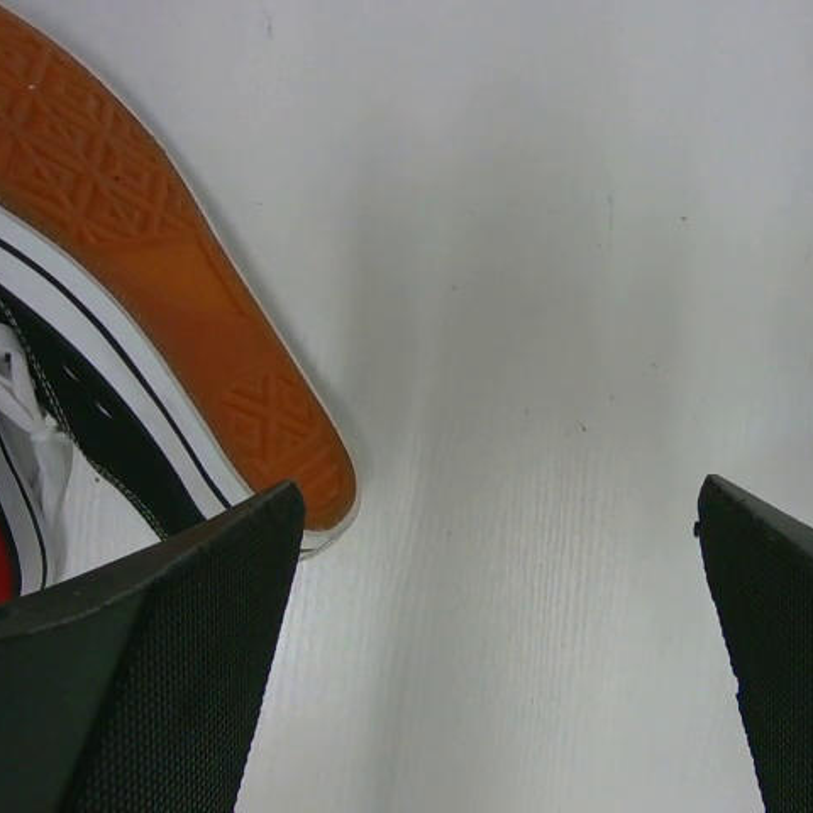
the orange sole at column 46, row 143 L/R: left
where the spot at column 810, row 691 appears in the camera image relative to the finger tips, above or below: below
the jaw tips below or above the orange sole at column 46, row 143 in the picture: below
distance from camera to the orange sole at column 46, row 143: 221 millimetres
